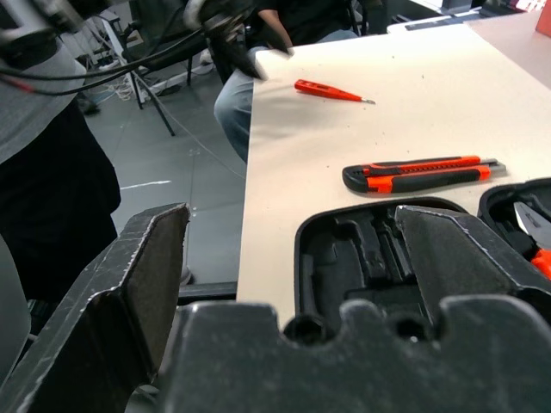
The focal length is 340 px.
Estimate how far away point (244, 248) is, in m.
0.301
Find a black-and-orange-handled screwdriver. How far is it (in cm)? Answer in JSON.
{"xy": [424, 174], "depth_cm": 32.0}
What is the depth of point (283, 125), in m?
0.443
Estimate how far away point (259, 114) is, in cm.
47.3
